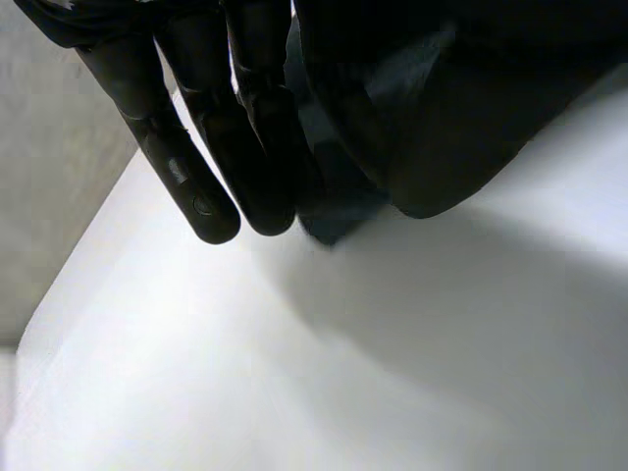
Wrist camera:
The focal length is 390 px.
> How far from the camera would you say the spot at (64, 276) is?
About 48.6 centimetres
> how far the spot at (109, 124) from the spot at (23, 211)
About 15.0 centimetres
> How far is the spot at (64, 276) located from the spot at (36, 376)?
About 12.7 centimetres
